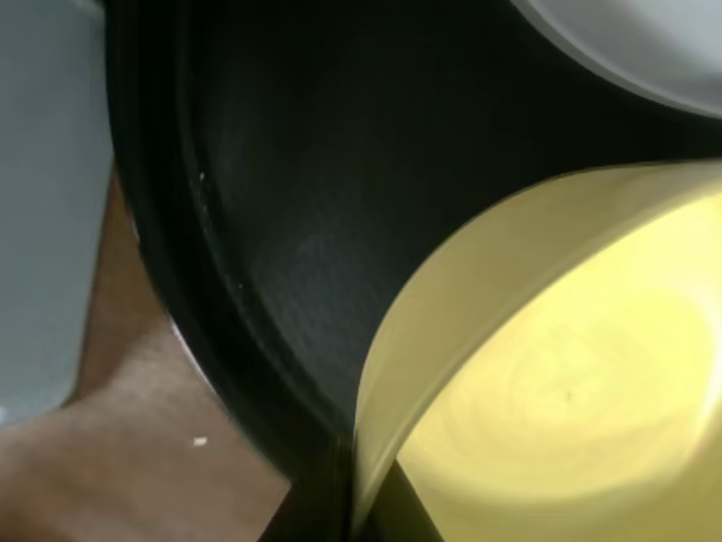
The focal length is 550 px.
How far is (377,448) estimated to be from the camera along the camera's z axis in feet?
0.277

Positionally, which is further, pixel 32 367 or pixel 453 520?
pixel 32 367

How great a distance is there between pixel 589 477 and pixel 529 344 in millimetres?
38

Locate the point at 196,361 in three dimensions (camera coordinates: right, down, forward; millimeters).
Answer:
(-59, 32, 194)

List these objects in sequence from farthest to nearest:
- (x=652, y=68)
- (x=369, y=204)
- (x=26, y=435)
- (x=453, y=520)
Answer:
1. (x=26, y=435)
2. (x=369, y=204)
3. (x=652, y=68)
4. (x=453, y=520)

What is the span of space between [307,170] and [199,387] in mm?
97

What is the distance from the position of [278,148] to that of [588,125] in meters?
0.104

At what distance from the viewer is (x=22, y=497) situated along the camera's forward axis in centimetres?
25.2

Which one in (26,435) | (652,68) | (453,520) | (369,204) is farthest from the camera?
(26,435)

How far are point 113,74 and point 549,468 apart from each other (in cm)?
19.1

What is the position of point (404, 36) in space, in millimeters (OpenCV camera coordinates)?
(15, -78, 181)

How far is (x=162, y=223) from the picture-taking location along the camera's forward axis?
0.201 metres

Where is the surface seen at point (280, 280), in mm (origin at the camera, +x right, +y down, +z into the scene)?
(-30, 3, 202)

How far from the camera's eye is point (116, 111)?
19.4cm

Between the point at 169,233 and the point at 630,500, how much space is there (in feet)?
0.556

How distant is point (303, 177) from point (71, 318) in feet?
0.371

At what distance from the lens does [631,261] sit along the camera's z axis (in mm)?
136

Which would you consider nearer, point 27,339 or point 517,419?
point 517,419

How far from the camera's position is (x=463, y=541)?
135 mm

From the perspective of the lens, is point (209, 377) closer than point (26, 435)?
Yes

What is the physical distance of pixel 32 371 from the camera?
20.8 cm

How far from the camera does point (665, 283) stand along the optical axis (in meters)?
0.136

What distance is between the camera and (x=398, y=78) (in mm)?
183
